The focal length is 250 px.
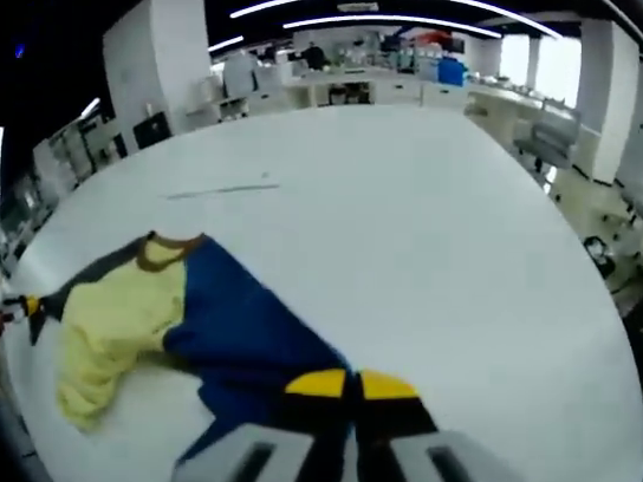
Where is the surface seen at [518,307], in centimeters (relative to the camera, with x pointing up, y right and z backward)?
(-5.9, 17.8, -16.8)

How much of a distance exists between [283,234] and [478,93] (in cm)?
250.1

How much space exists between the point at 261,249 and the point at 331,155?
10.29 inches

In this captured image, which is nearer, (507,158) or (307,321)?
(307,321)

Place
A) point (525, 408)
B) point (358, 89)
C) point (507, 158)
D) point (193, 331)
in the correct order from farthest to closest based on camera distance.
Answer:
point (358, 89) > point (507, 158) > point (193, 331) > point (525, 408)

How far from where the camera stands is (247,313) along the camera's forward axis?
0.196 m

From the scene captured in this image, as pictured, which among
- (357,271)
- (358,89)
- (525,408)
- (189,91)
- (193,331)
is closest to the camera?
(525,408)

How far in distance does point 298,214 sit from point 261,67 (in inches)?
89.63

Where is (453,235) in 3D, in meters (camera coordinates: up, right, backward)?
(0.007, 0.147, -0.251)

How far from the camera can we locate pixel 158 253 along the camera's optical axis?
29.2 cm

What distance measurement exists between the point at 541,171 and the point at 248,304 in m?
2.498

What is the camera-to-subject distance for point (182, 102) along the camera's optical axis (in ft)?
7.235

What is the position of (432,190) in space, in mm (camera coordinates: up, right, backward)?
(73, 155, -323)

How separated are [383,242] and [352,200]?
92 mm

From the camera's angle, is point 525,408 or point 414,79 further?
point 414,79

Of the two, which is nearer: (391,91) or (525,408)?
(525,408)

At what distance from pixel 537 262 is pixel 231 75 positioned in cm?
259.3

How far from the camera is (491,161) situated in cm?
39.2

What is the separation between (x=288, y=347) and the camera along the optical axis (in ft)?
0.522

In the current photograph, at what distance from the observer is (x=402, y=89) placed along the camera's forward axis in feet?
5.820

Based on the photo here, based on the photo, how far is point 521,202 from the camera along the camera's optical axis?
0.284 metres

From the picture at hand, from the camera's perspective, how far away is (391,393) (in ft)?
0.271

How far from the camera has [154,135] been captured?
2.023m
